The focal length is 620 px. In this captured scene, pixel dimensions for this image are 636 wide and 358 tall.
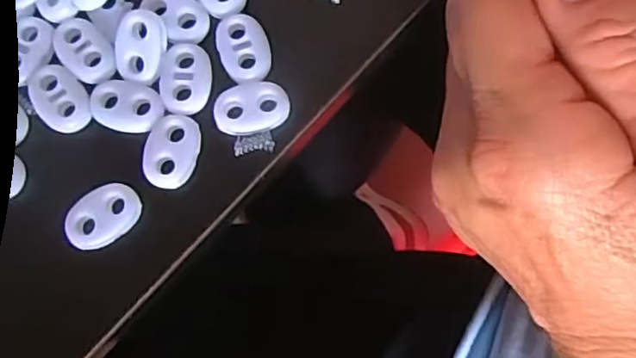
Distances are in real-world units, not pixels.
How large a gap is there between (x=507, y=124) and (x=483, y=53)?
18 mm

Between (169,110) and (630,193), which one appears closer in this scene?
(630,193)

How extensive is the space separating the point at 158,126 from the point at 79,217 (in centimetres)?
3.5

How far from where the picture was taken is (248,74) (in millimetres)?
190

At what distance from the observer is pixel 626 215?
5.07 inches

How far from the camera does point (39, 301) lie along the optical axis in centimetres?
58.3

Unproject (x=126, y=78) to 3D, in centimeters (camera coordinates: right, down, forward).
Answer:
(-5.9, -3.1, 19.1)

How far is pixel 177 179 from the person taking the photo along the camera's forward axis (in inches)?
7.31

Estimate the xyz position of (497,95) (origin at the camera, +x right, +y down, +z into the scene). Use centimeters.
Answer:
(4.0, -1.8, 13.7)

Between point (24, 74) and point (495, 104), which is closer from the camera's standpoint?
point (495, 104)

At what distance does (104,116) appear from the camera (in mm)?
190

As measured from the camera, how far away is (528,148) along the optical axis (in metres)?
0.13

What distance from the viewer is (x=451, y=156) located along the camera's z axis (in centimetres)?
15.7

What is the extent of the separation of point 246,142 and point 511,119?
0.275ft

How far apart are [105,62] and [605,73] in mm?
141

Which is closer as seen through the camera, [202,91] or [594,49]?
[594,49]

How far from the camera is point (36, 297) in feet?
1.91

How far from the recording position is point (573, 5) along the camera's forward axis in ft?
0.45

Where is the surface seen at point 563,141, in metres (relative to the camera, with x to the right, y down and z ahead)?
(0.051, -0.008, 0.129)

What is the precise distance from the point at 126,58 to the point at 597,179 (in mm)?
137

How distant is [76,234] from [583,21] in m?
0.14
